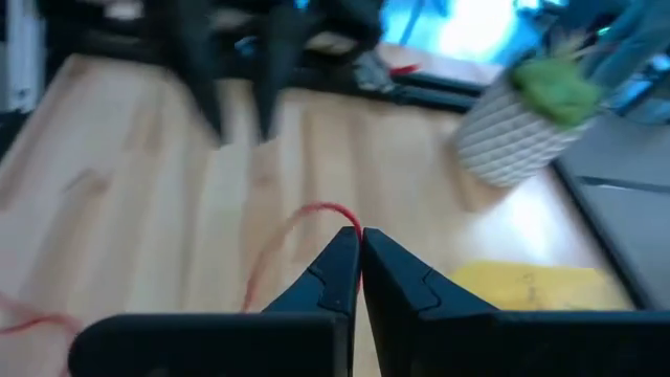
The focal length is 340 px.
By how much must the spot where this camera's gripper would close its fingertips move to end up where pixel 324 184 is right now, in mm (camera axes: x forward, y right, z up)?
(310, -23, 21)

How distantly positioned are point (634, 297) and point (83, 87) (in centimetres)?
74.0

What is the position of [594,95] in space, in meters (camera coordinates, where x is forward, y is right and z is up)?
(0.410, 0.315, 0.111)

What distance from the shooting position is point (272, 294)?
32.4cm

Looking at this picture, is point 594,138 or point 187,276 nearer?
point 187,276

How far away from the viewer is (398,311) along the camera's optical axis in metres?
0.071

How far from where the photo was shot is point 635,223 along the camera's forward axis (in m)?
1.981

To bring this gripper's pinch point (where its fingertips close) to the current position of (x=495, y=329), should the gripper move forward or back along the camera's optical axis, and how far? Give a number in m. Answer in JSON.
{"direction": "back", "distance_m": 0.071}

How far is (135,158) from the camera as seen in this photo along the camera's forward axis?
370mm

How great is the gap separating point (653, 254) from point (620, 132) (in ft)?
4.120

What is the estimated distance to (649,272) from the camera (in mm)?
1758

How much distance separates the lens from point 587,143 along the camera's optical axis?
7.966 feet

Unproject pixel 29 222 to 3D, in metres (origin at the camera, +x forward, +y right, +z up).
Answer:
(0.303, -0.272, -0.032)

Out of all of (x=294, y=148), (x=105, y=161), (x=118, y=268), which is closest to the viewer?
(x=118, y=268)

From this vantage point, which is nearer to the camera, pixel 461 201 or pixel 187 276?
pixel 187 276

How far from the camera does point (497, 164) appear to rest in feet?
1.548

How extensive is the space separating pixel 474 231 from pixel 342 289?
416mm

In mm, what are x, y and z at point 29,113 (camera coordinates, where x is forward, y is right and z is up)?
(368, -331, 80)

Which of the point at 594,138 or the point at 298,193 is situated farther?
the point at 594,138

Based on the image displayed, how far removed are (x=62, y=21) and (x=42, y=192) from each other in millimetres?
223

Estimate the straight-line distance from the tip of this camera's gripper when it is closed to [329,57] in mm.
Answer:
187

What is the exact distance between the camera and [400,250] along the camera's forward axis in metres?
0.087

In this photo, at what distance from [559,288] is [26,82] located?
0.641m

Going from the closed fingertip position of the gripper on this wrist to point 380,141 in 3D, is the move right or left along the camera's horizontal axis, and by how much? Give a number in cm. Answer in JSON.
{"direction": "right", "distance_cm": 5.7}

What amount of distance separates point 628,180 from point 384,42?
250.8 cm

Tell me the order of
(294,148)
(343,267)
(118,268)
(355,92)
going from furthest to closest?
(355,92) > (294,148) > (118,268) > (343,267)

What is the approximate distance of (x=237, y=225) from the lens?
1.170 ft
